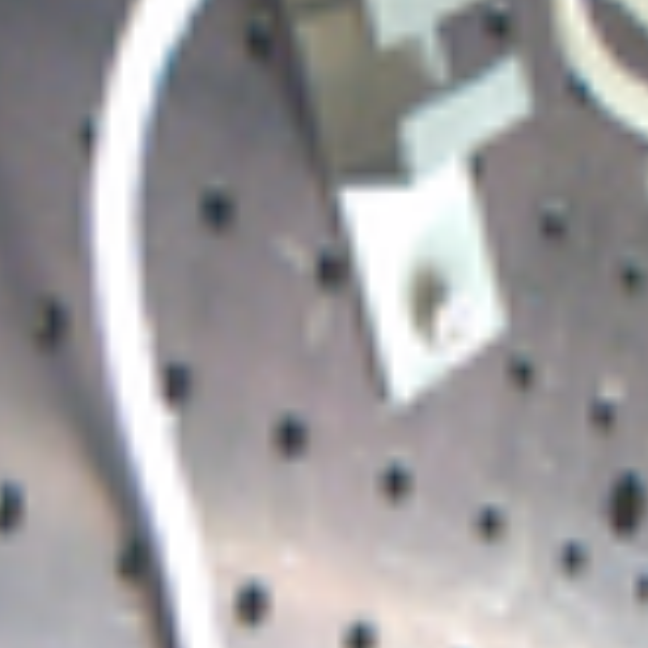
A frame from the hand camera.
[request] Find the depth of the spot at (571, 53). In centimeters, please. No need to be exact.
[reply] 25
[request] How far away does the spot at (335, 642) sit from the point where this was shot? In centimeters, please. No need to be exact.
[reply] 23
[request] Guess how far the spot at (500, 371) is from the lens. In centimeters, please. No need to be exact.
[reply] 25
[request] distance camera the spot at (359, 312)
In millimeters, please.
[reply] 234
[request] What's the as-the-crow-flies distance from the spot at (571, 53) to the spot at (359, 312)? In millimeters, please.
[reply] 64
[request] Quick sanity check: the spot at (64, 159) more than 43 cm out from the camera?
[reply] No
